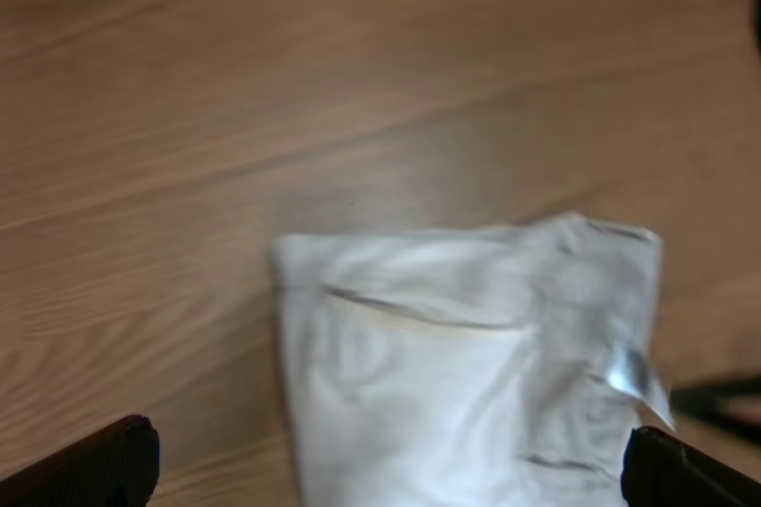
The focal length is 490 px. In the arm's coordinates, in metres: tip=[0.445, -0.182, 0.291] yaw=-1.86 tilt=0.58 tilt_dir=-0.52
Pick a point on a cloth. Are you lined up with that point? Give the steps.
Cloth: pixel (468, 333)
Where the gripper would land: (340, 358)
Gap right in the picture ≈ 0.087 m
Gap up in the picture ≈ 0.019 m
Picture right, in the arm's axes = (cos(yaw), sin(yaw)) = (cos(-1.86), sin(-1.86)) = (-0.285, -0.958)
Picture up, in the arm's axes = (-sin(yaw), cos(yaw)) = (0.958, -0.285)
Move = gap right * picture right + gap up * picture up = 0.087 * (-0.285, -0.958) + 0.019 * (0.958, -0.285) = (-0.007, -0.089) m
Target = tip + move = (0.445, -0.182) + (-0.007, -0.089) = (0.438, -0.271) m
Length of the move = sqrt((-0.007)^2 + (-0.089)^2) = 0.089 m
Lined up (within 0.02 m)? 0.089 >= 0.02, so no
